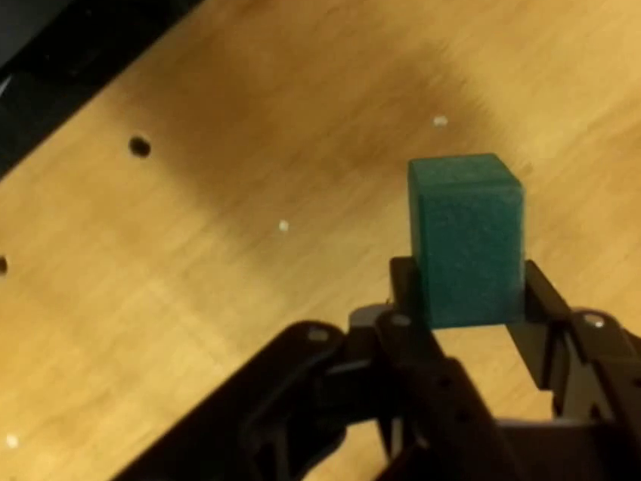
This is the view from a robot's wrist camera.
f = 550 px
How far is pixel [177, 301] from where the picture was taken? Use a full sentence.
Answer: The distance from the camera to pixel [177, 301] is 10.2 inches.
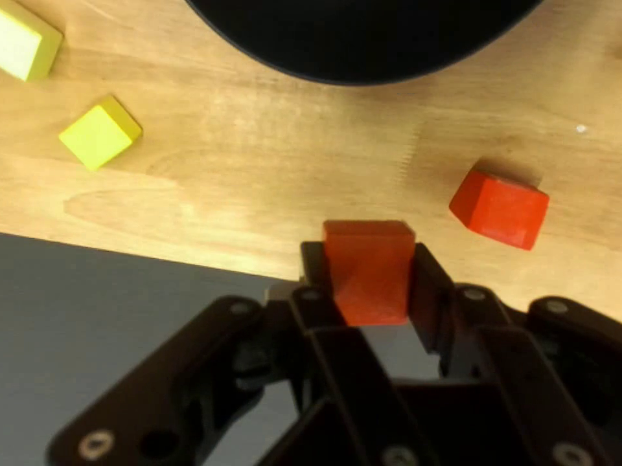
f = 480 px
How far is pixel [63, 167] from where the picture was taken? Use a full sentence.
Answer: The distance from the camera to pixel [63, 167] is 12.1 inches.
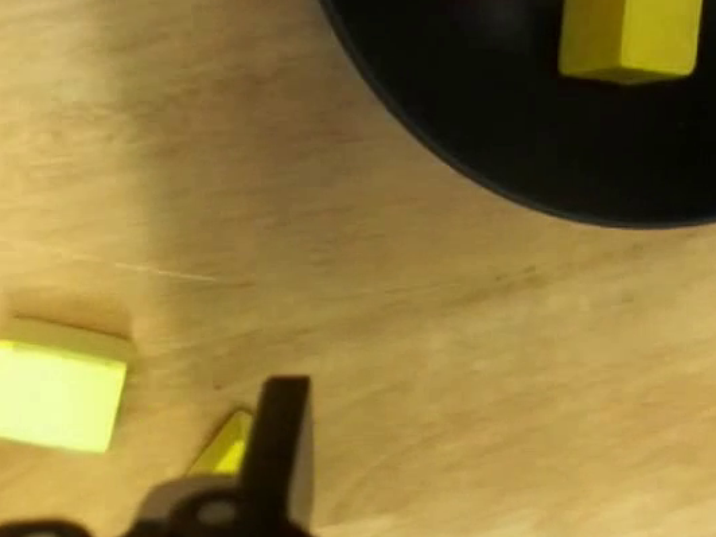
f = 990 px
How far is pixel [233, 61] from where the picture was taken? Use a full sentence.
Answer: The distance from the camera to pixel [233, 61] is 10.4 inches.
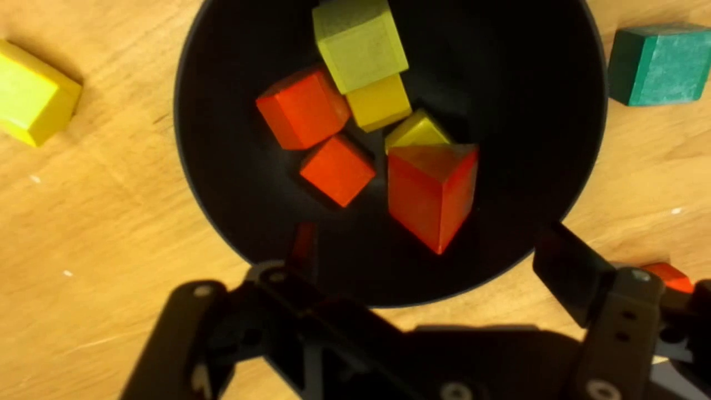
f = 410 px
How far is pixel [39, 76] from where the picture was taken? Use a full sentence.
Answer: The distance from the camera to pixel [39, 76] is 7.5 inches.
